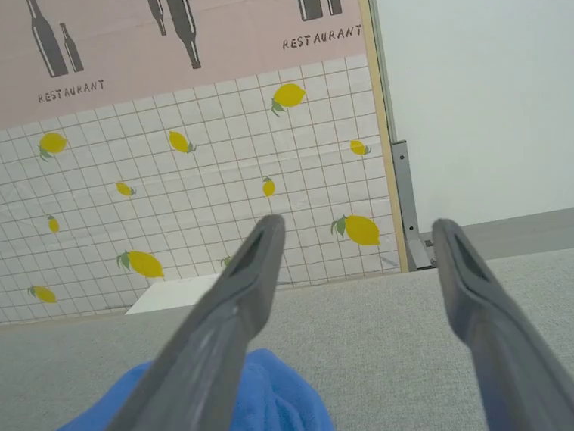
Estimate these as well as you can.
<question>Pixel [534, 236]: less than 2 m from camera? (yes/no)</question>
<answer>yes</answer>
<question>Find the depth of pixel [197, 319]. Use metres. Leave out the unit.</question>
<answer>0.080</answer>
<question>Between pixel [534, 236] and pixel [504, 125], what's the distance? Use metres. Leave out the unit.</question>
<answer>0.362</answer>
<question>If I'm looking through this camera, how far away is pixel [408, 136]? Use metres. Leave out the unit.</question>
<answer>0.981</answer>
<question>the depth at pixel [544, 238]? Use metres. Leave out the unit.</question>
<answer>1.020</answer>
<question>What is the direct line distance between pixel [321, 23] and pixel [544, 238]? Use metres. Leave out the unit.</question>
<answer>0.887</answer>
